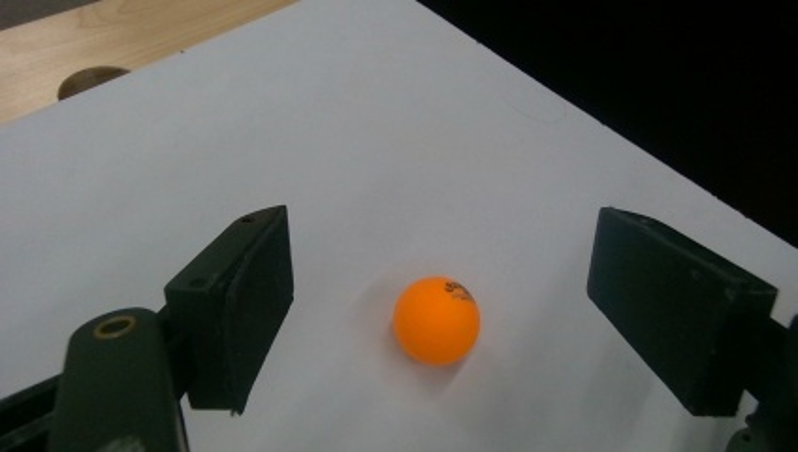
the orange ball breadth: 4.0 centimeters.
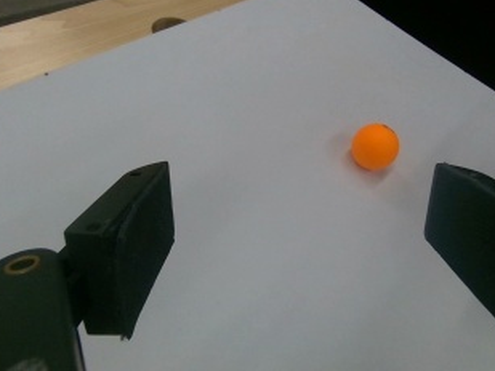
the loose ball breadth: 4.0 centimeters.
